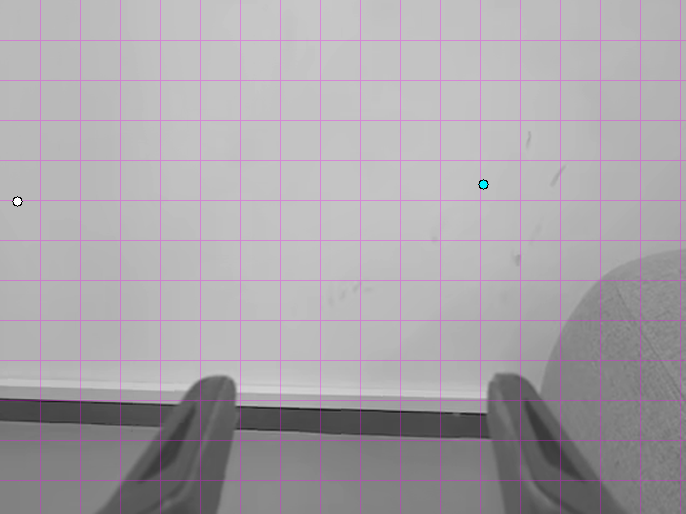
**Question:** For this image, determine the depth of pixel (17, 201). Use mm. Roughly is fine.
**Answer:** 734

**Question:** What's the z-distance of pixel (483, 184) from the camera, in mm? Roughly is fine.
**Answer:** 648

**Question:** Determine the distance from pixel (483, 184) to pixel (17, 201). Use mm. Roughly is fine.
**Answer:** 497

